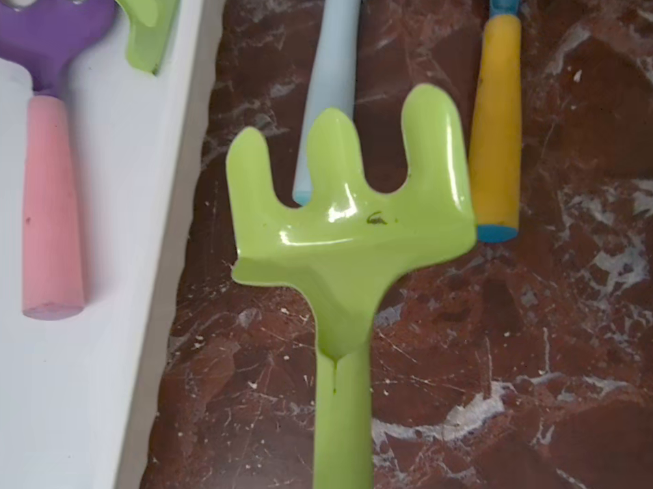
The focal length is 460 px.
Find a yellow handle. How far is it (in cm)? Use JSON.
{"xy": [498, 96], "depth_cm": 21.7}
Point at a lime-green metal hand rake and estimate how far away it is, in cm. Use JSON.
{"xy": [346, 231], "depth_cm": 13.2}
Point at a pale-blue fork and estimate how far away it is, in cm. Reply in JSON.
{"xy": [339, 4], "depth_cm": 22.6}
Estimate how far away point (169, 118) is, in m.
0.169
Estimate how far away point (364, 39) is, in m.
0.244
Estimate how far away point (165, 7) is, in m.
0.239
